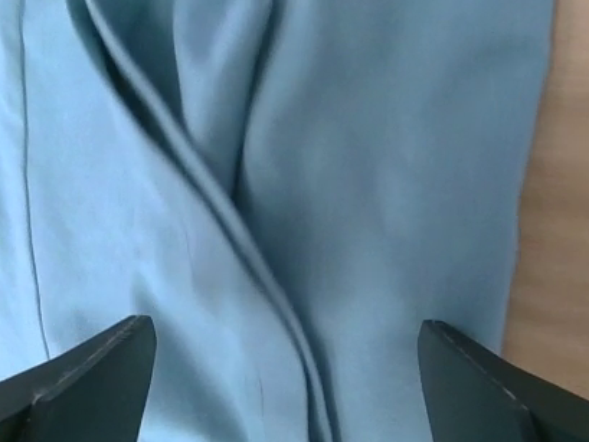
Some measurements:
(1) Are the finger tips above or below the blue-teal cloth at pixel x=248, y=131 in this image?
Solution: below
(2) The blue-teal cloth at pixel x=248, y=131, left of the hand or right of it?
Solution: left
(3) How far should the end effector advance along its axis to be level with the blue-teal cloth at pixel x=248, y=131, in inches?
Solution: 2.0 in
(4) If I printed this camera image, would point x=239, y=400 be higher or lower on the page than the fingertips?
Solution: lower
